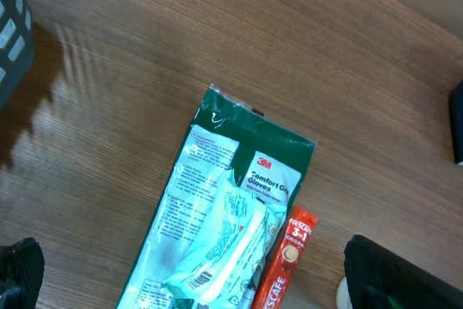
tool tip to the printed barcode, distance please
16.2 cm
Advance the TCP 7 cm along its approach direction: would it remain short of the red Nescafe stick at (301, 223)? Answer yes or no.
yes
Where is the red Nescafe stick left-right relative to the gripper fingers, and how far?
right 11.0 cm
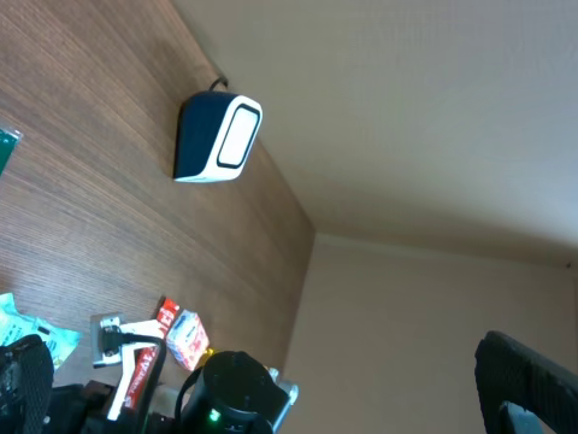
tool tip to the white barcode scanner, distance please
40.4 cm
